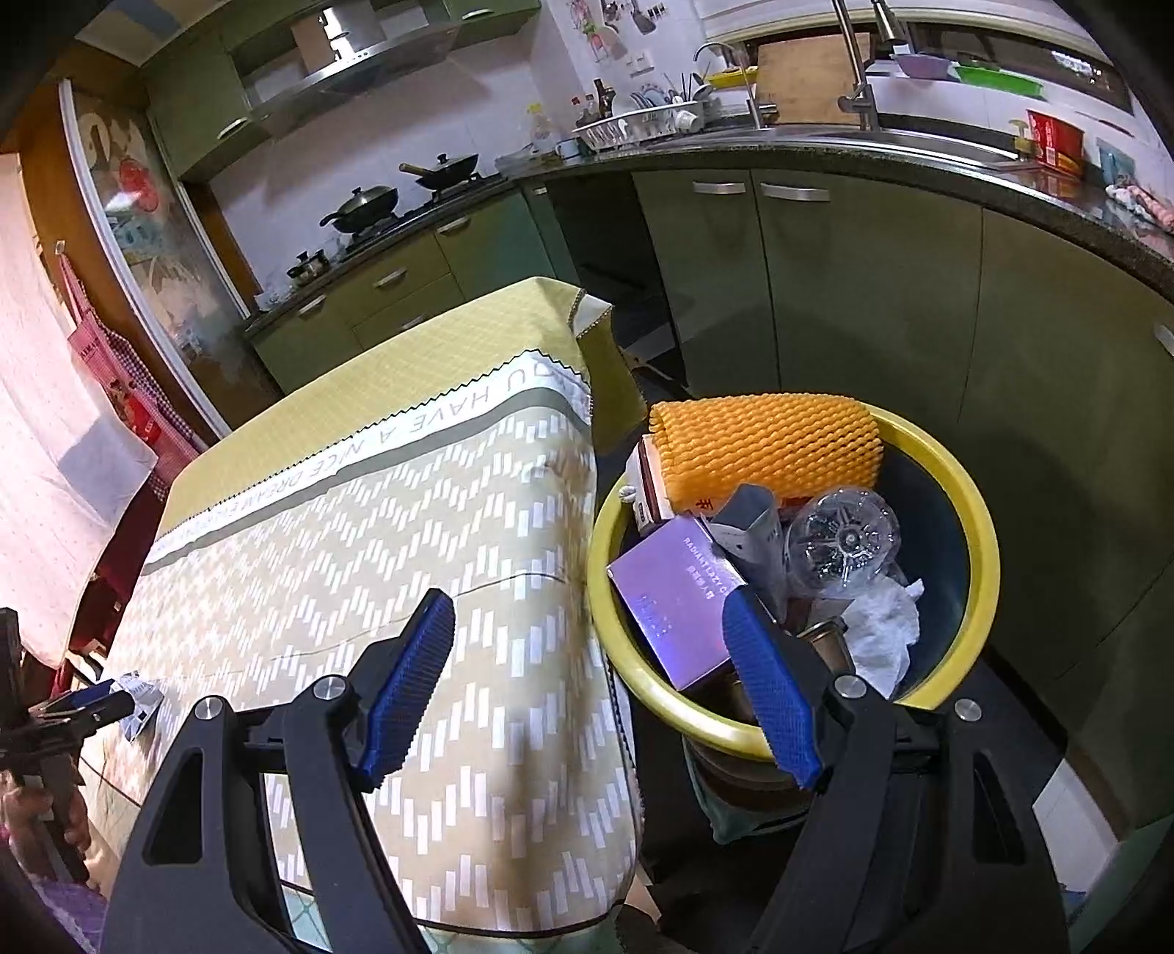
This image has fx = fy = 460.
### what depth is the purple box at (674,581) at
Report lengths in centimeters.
21.0 cm

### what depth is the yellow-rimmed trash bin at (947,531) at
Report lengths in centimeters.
19.9 cm

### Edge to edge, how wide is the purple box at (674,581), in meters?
0.051 m

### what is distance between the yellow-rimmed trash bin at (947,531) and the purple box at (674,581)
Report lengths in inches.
6.7 in

